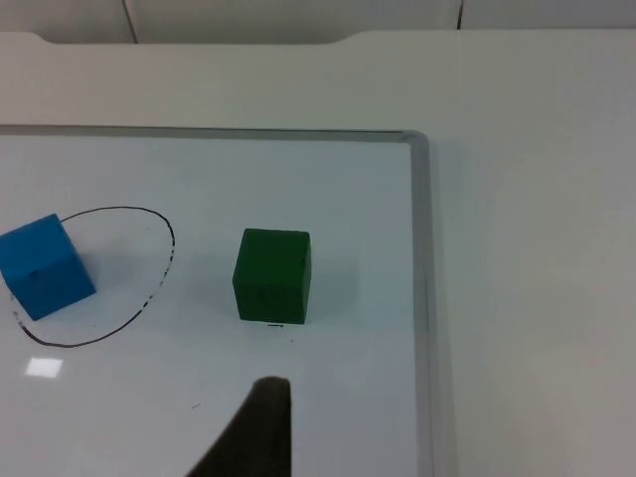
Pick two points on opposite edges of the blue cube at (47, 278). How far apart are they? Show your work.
Actual size ≈ 6.7 cm
Opposite edges: (21, 226), (62, 308)
Size in the image = √((62 - 21)² + (308 - 226)²) = 92 px
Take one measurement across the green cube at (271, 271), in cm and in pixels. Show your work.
Actual size ≈ 6.9 cm
Opposite edges: (269, 322), (274, 229)
Size in the image = √((274 - 269)² + (322 - 229)²) = 93 px
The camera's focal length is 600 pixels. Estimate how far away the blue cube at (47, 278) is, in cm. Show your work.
Distance = focal length × actual size / size in the image = 600 × 6.7 / 92 = 43.7 cm
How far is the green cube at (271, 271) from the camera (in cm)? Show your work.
Distance = focal length × actual size / size in the image = 600 × 6.9 / 93 = 44.5 cm
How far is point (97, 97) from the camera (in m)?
0.652
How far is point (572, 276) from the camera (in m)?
0.465
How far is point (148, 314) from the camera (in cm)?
45.9
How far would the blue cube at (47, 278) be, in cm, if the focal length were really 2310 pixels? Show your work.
Distance = focal length × actual size / size in the image = 2310 × 6.7 / 92 = 168.2 cm
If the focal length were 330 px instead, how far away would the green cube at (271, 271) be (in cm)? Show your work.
Distance = focal length × actual size / size in the image = 330 × 6.9 / 93 = 24.5 cm
